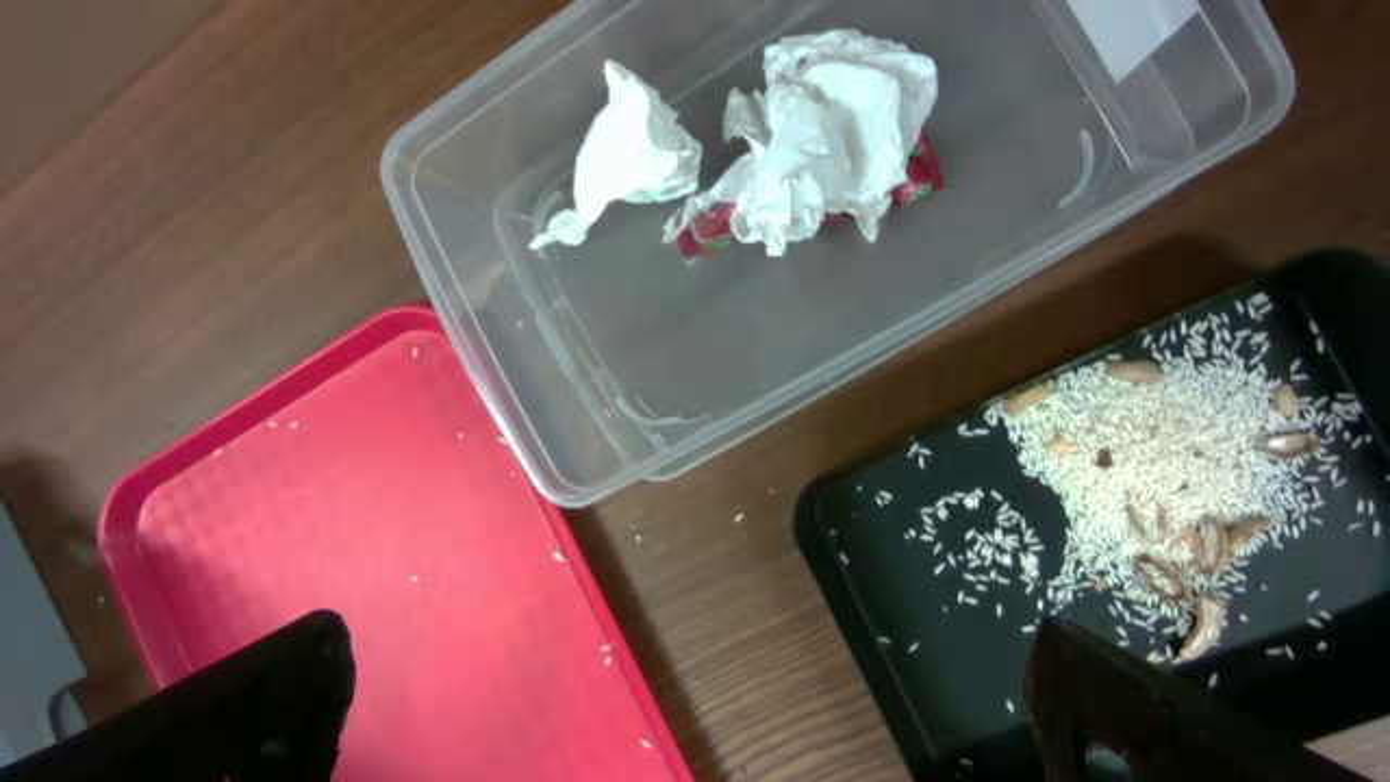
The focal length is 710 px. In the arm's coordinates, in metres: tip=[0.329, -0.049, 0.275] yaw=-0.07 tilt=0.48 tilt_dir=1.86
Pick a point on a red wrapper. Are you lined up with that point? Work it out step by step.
Red wrapper: pixel (706, 229)
Where the gripper would land: (787, 463)
Error right in the picture: about -0.040 m
Error up in the picture: about 0.119 m
Picture right, in the arm's axes = (cos(yaw), sin(yaw)) = (cos(-0.07), sin(-0.07)) = (0.998, -0.070)
Picture up, in the arm's axes = (-sin(yaw), cos(yaw)) = (0.070, 0.998)
Move = error right * picture right + error up * picture up = -0.040 * (0.998, -0.070) + 0.119 * (0.070, 0.998) = (-0.032, 0.122) m
New position = tip + move = (0.329, -0.049) + (-0.032, 0.122) = (0.297, 0.073) m
Length of the move = sqrt((-0.032)^2 + 0.122^2) = 0.126 m
Lined up (within 0.02 m)? 0.126 >= 0.02, so no
